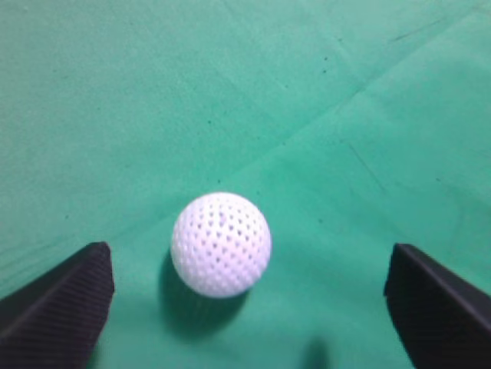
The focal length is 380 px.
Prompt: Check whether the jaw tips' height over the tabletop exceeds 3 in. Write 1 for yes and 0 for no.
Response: 0.

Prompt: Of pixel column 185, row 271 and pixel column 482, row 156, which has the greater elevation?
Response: Pixel column 185, row 271.

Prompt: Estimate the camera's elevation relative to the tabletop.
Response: Around 7.0 in.

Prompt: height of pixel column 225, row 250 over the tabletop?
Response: Around 1.6 in.

